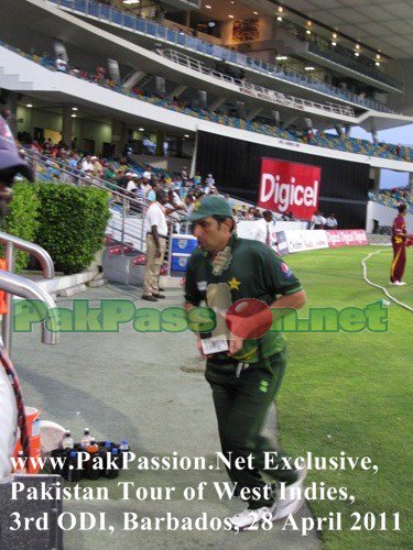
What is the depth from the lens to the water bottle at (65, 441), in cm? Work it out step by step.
Edges: (66, 431), (66, 449)
Physical size parallel to the image plane ~ 12.4 cm
Size in pixels = 449 - 431 = 18 px
Focal length ~ 670 px
Distance = focal length * physical size / size in pixels = 670 * 12.4 / 18 = 461.6 cm
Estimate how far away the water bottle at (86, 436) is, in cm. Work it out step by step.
Edges: (88, 428), (82, 447)
Physical size parallel to the image plane ~ 14.0 cm
Size in pixels = sqrt((88 - 82)**2 + (447 - 428)**2) = 20 px
Distance = focal length * physical size / size in pixels = 670 * 14.0 / 20 = 469.0 cm
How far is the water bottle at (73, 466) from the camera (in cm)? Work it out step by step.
Edges: (73, 449), (72, 482)
Physical size parallel to the image plane ~ 21.7 cm
Size in pixels = sqrt((73 - 72)**2 + (482 - 449)**2) = 33 px
Distance = focal length * physical size / size in pixels = 670 * 21.7 / 33 = 440.6 cm
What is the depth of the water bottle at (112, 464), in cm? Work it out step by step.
Edges: (114, 446), (112, 478)
Physical size parallel to the image plane ~ 21.9 cm
Size in pixels = sqrt((114 - 112)**2 + (478 - 446)**2) = 32 px
Distance = focal length * physical size / size in pixels = 670 * 21.9 / 32 = 458.5 cm
